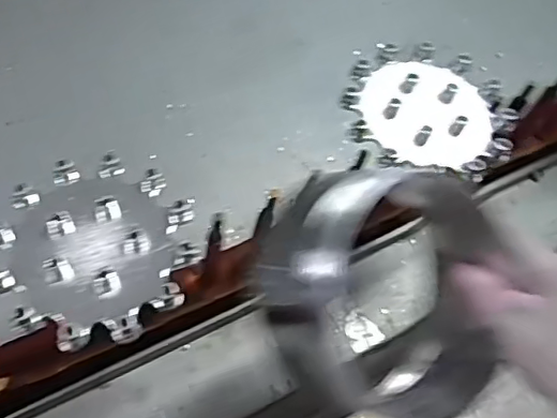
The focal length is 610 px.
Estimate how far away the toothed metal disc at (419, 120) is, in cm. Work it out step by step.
Opposite edges: (343, 109), (517, 110)
Real size ≈ 15.3 cm
Size in the image = √((517 − 343)² + (110 − 109)²) = 174 px
Distance from the camera = focal length × real size / size in the image = 610 × 15.3 / 174 = 53.6 cm
